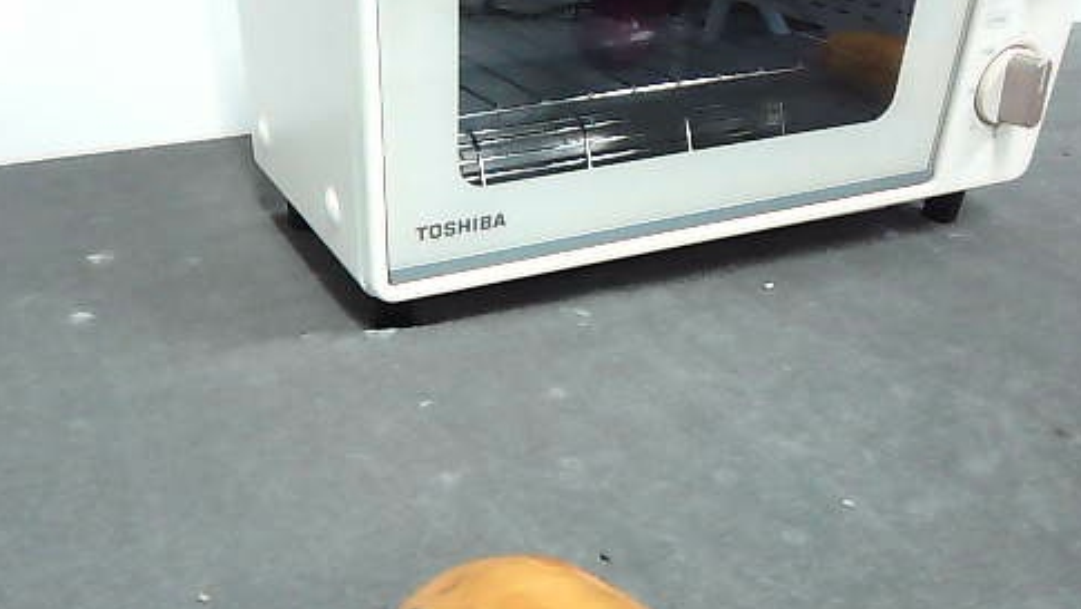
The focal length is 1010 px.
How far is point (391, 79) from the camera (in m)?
0.390
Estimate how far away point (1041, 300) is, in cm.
46.4
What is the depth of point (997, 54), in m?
0.475
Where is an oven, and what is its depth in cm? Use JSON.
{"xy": [649, 74], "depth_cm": 43.4}
